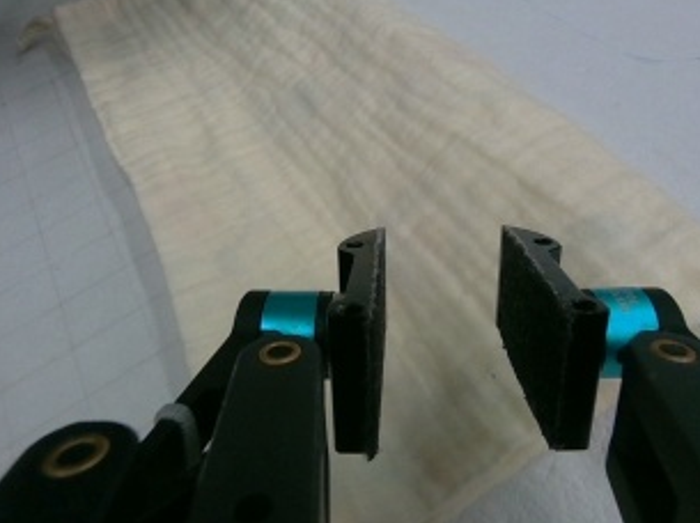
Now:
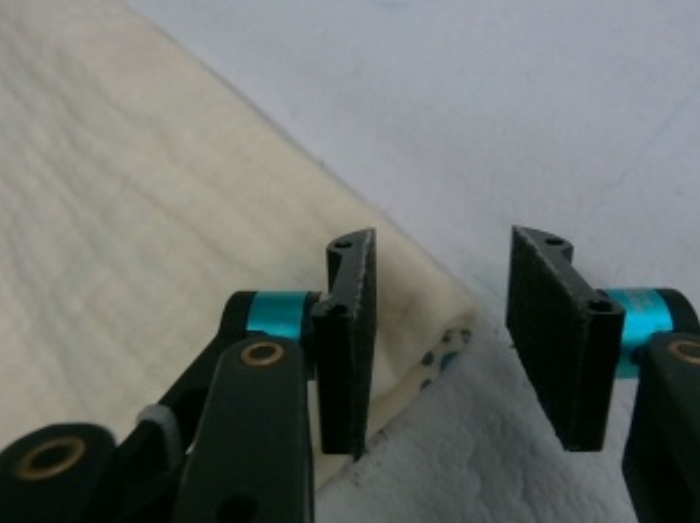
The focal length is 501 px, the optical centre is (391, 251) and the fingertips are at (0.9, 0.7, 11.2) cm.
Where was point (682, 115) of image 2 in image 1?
out of view
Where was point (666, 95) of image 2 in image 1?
out of view
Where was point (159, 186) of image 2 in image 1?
[485, 142]
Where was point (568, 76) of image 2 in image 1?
out of view
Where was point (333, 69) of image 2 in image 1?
[598, 99]
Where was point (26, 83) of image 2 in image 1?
[355, 60]
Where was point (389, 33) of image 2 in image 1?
[643, 80]
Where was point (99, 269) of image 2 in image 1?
[426, 205]
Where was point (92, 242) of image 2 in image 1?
[419, 183]
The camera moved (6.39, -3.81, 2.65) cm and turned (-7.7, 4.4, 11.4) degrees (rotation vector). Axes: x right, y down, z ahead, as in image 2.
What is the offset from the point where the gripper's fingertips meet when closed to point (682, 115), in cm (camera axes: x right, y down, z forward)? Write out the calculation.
Match in image 1: out of view, so can't triangulate
Depth by eye ≈ 12.8 cm
Right of the camera = (x - centre x) · depth / focal length = (682 - 391) · 12.8 / 501 = 7.4 cm
Down from the camera = (y - centre y) · depth / focal length = (115 - 251) · 12.8 / 501 = -3.5 cm
From the fingertips = (right, down, depth) - fingertips = (7.4, -3.5, 12.8) - (0.9, 0.7, 11.2) = (6.5, -4.2, 1.6) cm
Is that point where the fingertips would close? no
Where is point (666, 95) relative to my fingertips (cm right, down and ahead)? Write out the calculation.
Match in image 1: out of view, so can't triangulate
Depth by eye ≈ 13.1 cm
Right of the camera = (x - centre x) · depth / focal length = (666 - 391) · 13.1 / 501 = 7.2 cm
Down from the camera = (y - centre y) · depth / focal length = (95 - 251) · 13.1 / 501 = -4.1 cm
From the fingertips = (right, down, depth) - fingertips = (7.2, -4.1, 13.1) - (0.9, 0.7, 11.2) = (6.3, -4.8, 1.9) cm
Is that point where the fingertips would close? no
